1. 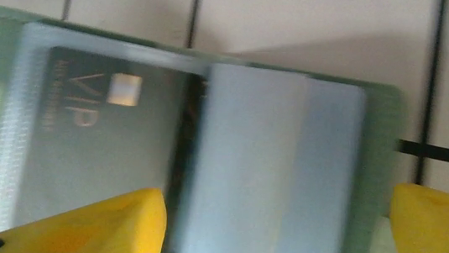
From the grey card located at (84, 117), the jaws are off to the right as seen in the photo.
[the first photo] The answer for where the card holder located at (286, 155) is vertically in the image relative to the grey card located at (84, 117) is down.
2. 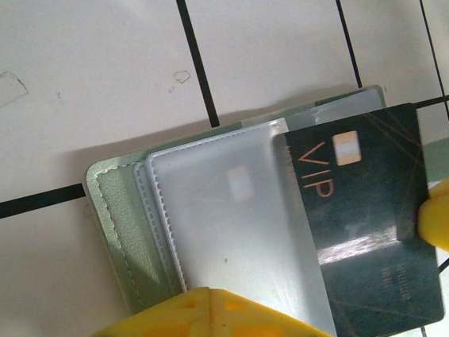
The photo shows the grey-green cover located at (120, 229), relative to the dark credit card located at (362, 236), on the left.
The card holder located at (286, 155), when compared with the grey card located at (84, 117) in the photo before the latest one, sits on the right.
